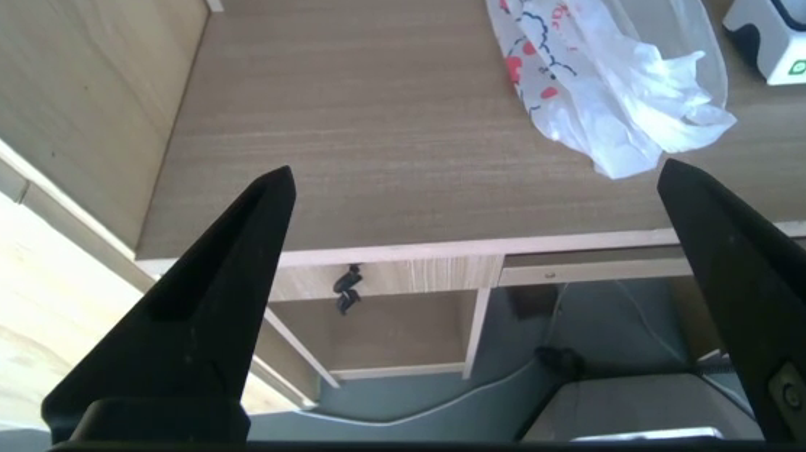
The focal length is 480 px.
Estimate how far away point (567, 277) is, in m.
0.523
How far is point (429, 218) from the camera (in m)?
0.405
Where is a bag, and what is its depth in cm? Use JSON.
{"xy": [596, 9], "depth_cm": 38.6}
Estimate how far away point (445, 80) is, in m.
0.497
